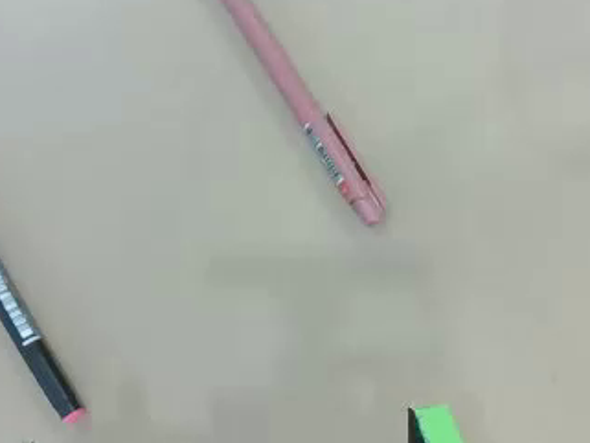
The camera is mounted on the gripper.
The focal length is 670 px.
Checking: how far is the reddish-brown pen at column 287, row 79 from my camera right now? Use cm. About 25.9 centimetres.
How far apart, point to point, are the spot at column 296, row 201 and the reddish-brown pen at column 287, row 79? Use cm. Roughly 4.8 centimetres.
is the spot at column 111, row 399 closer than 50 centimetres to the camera yes
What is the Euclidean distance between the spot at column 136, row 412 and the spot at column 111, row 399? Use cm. About 1.2 centimetres apart.
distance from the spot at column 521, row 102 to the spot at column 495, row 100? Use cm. Approximately 1.1 centimetres.
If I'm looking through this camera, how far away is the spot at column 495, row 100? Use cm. It's about 25.8 centimetres away.
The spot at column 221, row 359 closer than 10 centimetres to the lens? no
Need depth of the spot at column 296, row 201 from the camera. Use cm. Close to 25.6 centimetres.
